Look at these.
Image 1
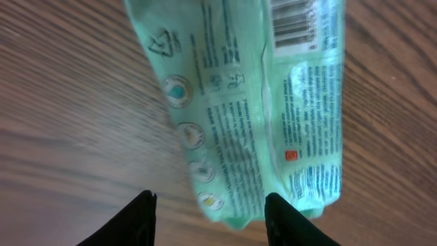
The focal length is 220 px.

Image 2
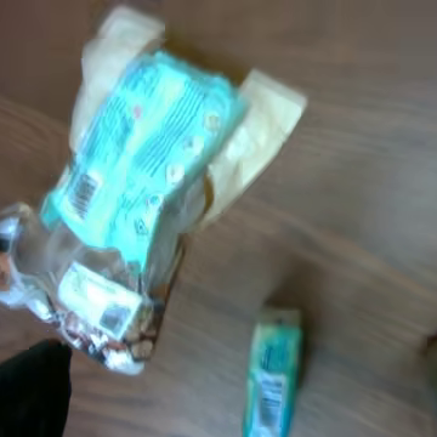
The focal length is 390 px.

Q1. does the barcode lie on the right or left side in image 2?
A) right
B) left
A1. B

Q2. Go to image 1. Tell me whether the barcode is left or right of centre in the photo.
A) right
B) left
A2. A

